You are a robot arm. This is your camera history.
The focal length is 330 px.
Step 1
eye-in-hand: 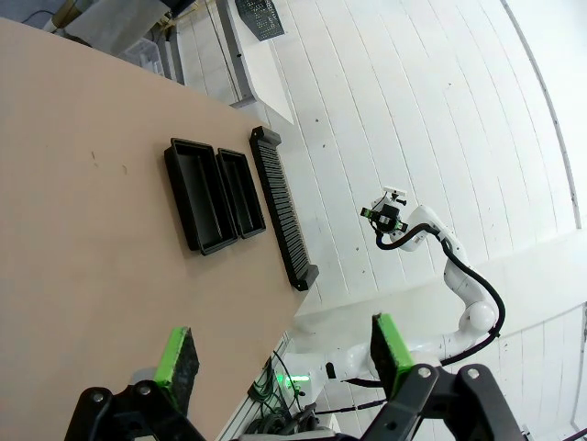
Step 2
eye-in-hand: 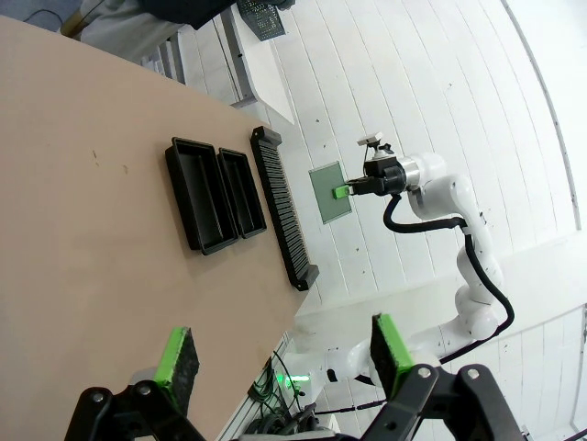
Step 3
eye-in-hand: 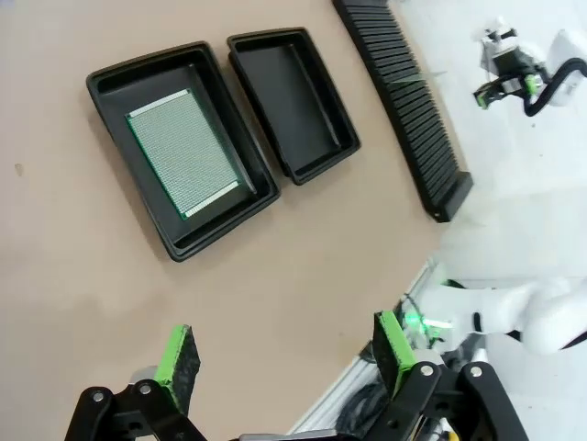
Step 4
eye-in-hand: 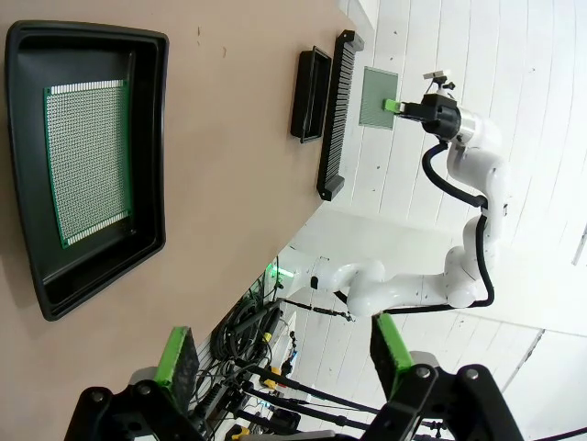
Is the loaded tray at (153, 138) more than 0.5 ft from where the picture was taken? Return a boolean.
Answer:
True
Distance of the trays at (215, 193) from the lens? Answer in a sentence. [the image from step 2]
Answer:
The trays at (215, 193) sit about 2.0 ft away.
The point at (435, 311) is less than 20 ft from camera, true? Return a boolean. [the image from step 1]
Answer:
True
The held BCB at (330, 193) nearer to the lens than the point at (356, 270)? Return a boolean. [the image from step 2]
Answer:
True
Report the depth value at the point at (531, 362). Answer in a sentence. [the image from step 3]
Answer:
The point at (531, 362) sits about 5.8 ft away.
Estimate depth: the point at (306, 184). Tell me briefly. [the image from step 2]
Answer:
6.9 ft or so.
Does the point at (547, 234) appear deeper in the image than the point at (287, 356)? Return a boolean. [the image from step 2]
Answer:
True
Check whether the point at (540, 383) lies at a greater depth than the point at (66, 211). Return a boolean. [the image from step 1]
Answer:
True
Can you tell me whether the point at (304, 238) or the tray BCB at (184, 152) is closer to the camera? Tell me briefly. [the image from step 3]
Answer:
The tray BCB at (184, 152), by the look of it.
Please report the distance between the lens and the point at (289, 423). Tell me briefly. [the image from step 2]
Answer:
3.0 ft or so.
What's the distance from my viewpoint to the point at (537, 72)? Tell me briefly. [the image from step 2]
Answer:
Approximately 5.2 ft.
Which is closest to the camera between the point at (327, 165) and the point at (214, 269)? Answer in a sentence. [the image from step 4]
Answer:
The point at (214, 269) is the nearer one.
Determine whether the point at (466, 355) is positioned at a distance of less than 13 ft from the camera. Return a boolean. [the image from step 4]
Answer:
True
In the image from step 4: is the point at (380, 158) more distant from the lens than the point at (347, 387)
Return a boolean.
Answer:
False
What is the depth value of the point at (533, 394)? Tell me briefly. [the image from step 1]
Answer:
5.7 ft or so.
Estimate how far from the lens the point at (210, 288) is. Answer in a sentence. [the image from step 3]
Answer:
It's roughly 1.1 ft from the lens.
